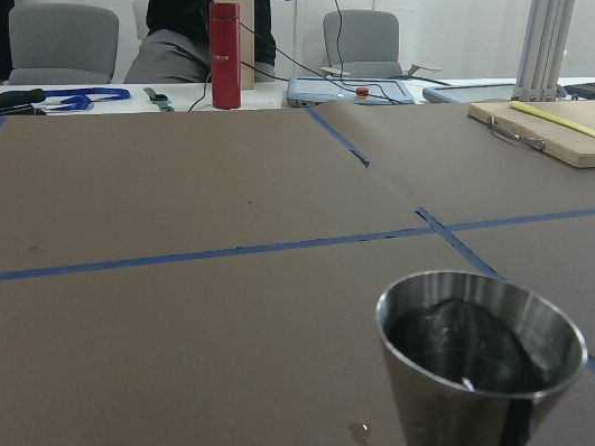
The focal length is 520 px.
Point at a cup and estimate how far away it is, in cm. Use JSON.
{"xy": [481, 355], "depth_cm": 14.4}
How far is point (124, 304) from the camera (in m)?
0.318
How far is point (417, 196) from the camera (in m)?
0.493
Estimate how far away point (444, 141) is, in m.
0.655
